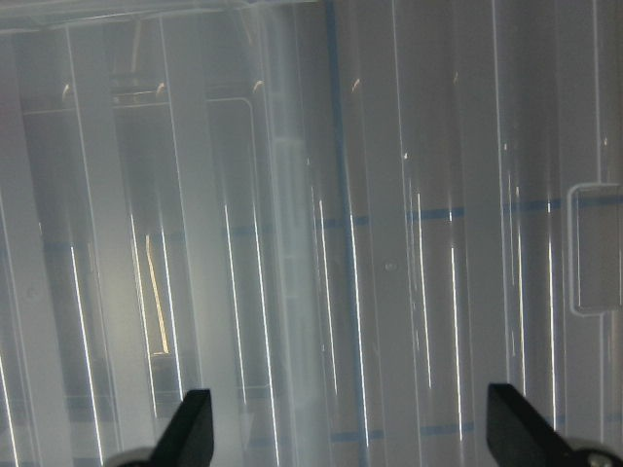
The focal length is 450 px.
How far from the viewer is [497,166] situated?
467mm

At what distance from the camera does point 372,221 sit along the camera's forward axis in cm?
47.3

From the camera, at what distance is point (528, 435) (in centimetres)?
11.7

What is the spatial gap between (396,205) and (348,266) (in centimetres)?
8.1

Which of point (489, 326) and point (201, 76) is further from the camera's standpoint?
point (489, 326)

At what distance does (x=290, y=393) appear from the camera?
49.1cm

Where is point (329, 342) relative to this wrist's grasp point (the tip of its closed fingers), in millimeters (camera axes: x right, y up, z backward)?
(5, -60, -327)

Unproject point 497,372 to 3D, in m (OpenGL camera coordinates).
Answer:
(0.200, -0.150, -0.490)

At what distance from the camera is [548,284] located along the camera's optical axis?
1.575 feet

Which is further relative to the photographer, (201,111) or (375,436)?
(375,436)

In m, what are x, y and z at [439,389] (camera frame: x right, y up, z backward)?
(0.137, -0.170, -0.493)

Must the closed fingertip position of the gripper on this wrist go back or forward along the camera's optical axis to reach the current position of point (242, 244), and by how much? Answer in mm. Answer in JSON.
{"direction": "forward", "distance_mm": 313}

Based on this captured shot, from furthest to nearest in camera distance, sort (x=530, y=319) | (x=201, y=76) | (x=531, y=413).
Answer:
(x=530, y=319)
(x=201, y=76)
(x=531, y=413)

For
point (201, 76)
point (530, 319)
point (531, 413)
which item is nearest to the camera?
point (531, 413)

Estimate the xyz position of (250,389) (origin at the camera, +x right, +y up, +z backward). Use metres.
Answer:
(-0.068, -0.169, -0.490)

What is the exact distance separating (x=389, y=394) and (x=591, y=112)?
14.26 inches

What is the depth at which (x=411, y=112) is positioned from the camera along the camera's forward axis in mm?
461

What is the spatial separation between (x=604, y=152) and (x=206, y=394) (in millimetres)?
483

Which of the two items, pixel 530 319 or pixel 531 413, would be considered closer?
pixel 531 413

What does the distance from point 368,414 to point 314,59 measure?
1.247 ft

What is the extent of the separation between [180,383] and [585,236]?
1.502 feet

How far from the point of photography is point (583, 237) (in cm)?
47.5

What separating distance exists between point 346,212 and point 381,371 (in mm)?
176

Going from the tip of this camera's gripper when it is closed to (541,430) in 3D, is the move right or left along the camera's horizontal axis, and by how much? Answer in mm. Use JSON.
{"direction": "right", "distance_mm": 46}

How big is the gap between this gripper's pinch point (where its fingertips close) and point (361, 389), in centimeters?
35.3

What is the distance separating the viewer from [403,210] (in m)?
0.472

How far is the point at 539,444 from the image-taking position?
0.365ft
